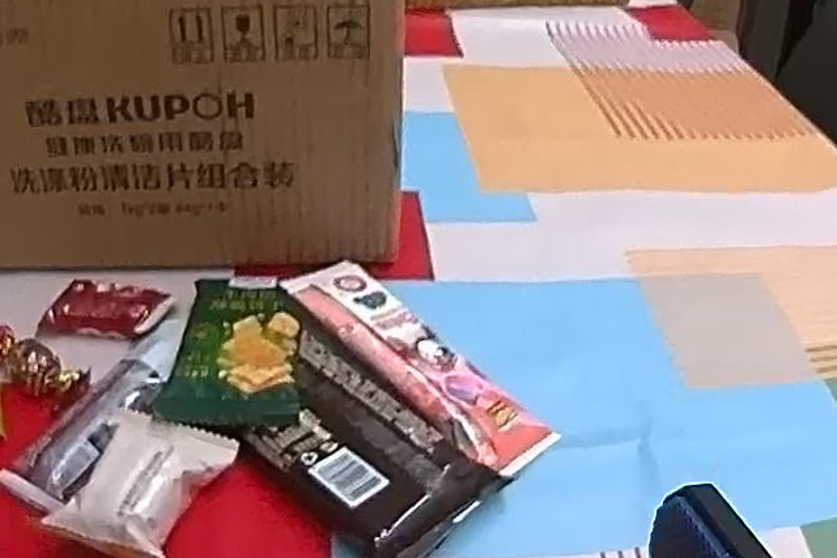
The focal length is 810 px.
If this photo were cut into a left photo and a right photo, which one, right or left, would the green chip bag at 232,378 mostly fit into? left
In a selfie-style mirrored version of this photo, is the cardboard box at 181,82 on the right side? yes
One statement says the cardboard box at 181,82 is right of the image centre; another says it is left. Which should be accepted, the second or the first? the second
